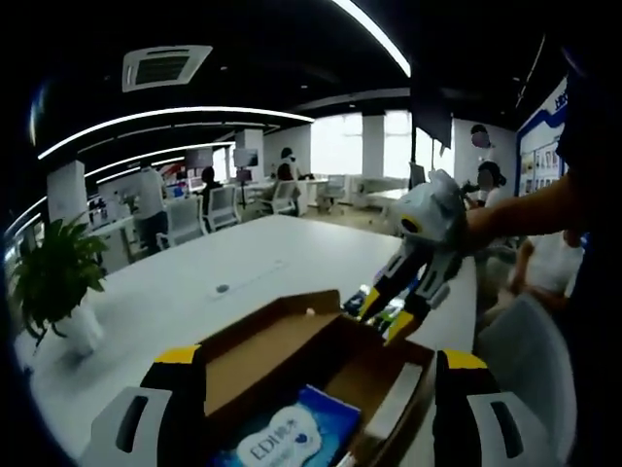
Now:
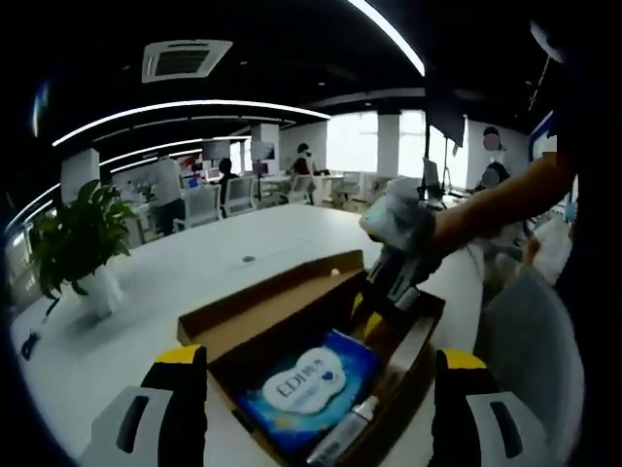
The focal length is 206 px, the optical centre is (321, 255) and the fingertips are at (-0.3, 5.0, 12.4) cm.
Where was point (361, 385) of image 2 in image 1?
[338, 446]
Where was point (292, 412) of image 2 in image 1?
out of view
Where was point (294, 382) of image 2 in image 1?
[268, 445]
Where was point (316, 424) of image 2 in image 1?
out of view
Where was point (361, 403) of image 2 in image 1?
[336, 464]
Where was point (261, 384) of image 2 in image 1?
[235, 445]
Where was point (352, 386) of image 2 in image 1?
[328, 448]
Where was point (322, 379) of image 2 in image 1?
[296, 442]
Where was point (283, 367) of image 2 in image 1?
[256, 427]
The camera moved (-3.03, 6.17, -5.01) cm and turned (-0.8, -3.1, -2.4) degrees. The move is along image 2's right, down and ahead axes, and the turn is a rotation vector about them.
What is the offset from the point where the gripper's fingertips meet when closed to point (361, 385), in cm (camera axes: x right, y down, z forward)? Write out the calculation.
Match in image 1: (338, 446)
Lens distortion: too large to triangulate
Depth by eye ≈ 21.7 cm
Right of the camera ≈ 4.9 cm
Down from the camera ≈ 16.2 cm
Offset = (right, down, depth) − fingertips = (4.9, 16.2, 21.7) − (-0.3, 5.0, 12.4) = (5.2, 11.2, 9.3) cm
Between the fingers? no
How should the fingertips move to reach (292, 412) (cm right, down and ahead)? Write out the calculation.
Match in image 1: out of view, so can't triangulate
Depth by eye ≈ 17.6 cm
Right of the camera ≈ -3.2 cm
Down from the camera ≈ 17.1 cm
Offset = (right, down, depth) − fingertips = (-3.2, 17.1, 17.6) − (-0.3, 5.0, 12.4) = (-2.9, 12.1, 5.2) cm
Between the fingers? no
